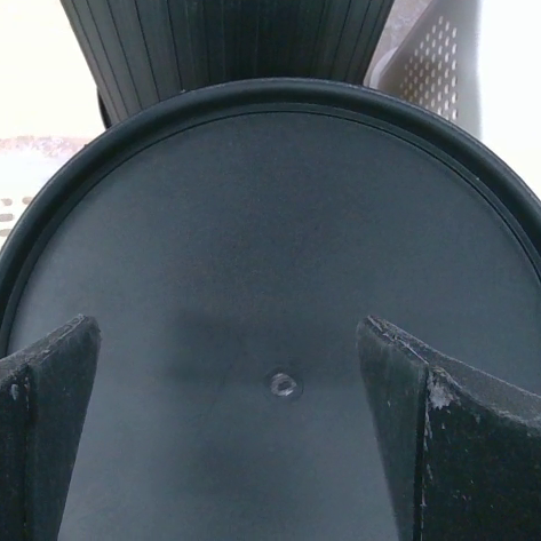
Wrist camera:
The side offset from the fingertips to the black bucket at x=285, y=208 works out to 2cm right.
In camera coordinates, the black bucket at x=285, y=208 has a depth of 20cm.
